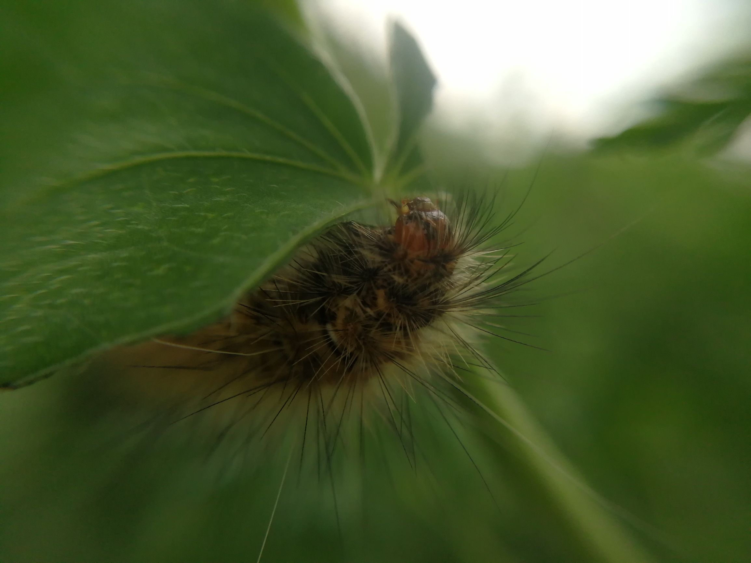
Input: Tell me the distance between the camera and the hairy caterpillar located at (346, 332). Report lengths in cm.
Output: 3 centimeters.
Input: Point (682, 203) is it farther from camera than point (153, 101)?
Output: Yes.
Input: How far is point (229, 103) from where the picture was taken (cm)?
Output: 3 centimeters.
